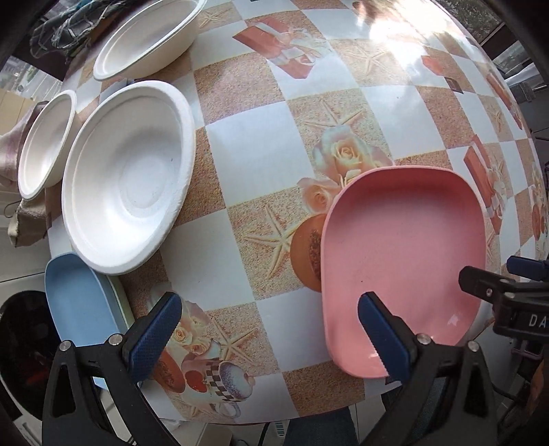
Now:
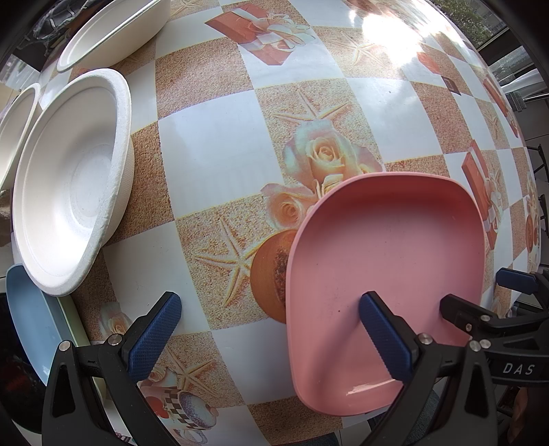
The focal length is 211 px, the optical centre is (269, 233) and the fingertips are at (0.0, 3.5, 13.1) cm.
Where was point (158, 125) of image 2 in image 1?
[206, 130]
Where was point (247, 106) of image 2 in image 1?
[281, 114]
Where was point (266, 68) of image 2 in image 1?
[293, 82]
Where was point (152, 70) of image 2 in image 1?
[192, 81]
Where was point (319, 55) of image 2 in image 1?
[336, 67]
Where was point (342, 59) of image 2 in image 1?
[355, 70]
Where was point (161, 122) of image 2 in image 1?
[207, 128]
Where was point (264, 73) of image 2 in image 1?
[292, 86]
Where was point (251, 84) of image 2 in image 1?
[283, 96]
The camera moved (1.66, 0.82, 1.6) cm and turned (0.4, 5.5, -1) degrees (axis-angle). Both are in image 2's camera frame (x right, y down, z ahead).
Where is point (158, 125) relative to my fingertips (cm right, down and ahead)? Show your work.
In image 1: (206, 130)
Lens distortion: too large to triangulate
Estimated depth ≈ 12.9 cm
Right of the camera ≈ -8.4 cm
Down from the camera ≈ -8.2 cm
From the fingertips = (right, down, depth) - fingertips = (-8.4, -8.2, 12.9) - (0.0, 3.5, 13.1) = (-8.4, -11.7, -0.2) cm
Between the fingers? no
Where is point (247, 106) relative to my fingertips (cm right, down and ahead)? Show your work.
In image 1: (281, 114)
Lens distortion: too large to triangulate
Estimated depth ≈ 13.2 cm
Right of the camera ≈ -1.5 cm
Down from the camera ≈ -9.2 cm
From the fingertips = (right, down, depth) - fingertips = (-1.5, -9.2, 13.2) - (0.0, 3.5, 13.1) = (-1.5, -12.7, 0.1) cm
Between the fingers? no
